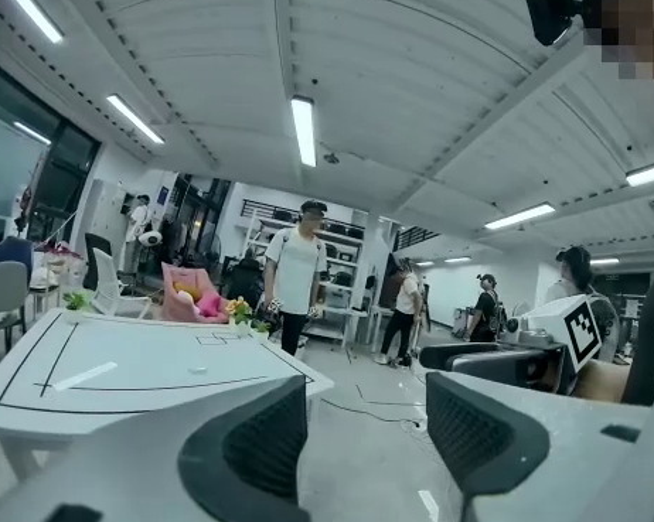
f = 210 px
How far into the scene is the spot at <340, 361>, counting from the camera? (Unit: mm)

2956 mm

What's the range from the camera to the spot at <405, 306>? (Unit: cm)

303.1 cm

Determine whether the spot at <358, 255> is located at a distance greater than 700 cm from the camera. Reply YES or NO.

NO

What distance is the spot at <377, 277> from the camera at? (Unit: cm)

598.5 cm

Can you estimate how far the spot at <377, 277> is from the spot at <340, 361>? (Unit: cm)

342.7 cm

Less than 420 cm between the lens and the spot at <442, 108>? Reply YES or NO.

YES

